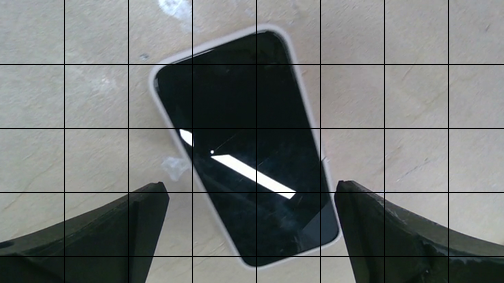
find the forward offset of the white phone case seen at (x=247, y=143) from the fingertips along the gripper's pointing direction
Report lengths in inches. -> About 1.0 inches
